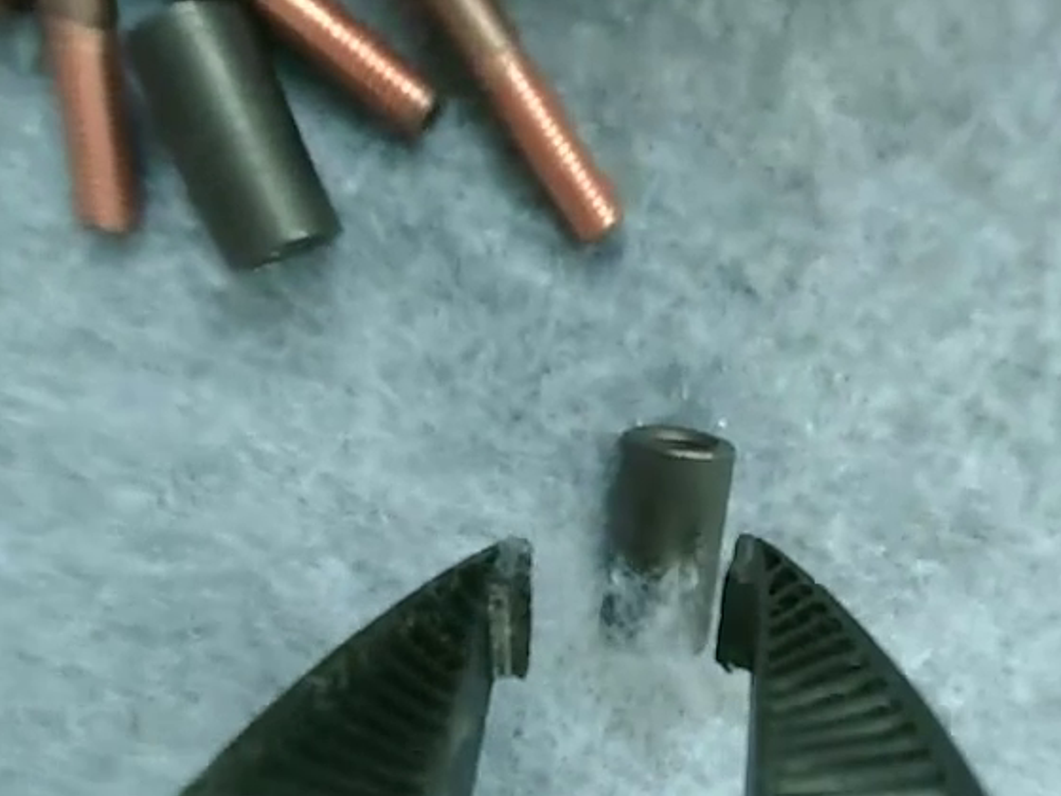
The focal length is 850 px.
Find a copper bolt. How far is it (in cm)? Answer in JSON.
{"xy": [321, 27], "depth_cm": 12.1}
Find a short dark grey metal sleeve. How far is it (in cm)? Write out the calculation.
Location: (213, 90)
Edges: (172, 156), (289, 106)
Size in the image = sqrt((289 - 172)^2 + (156 - 106)^2) = 127 px
Actual size: about 1.7 cm
Depth = focal length * actual size / size in the image = 850 * 1.7 / 127 = 11.4 cm
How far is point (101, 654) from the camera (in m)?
0.149
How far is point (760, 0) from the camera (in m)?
0.128
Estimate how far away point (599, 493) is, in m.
0.142
